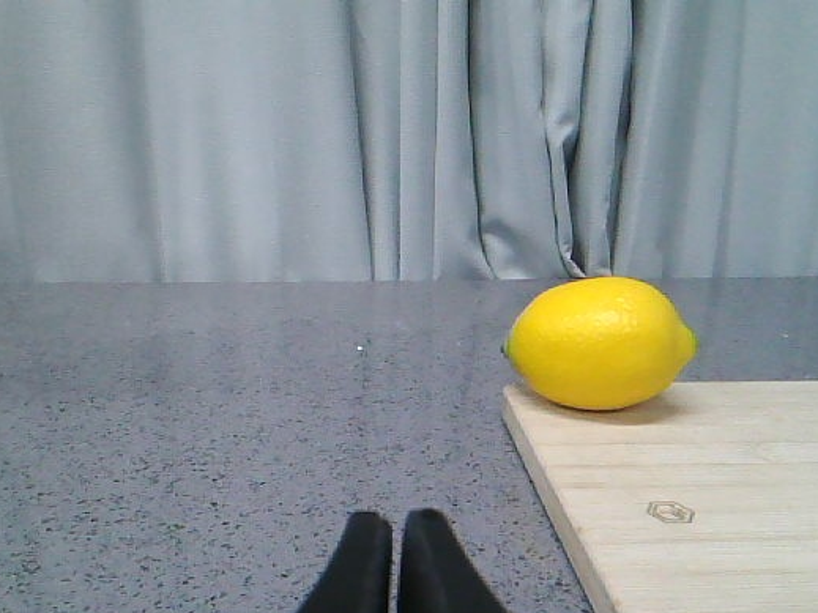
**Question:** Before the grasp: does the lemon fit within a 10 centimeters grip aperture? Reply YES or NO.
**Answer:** YES.

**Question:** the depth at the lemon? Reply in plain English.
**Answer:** Looking through the camera, the lemon is about 36.2 centimeters away.

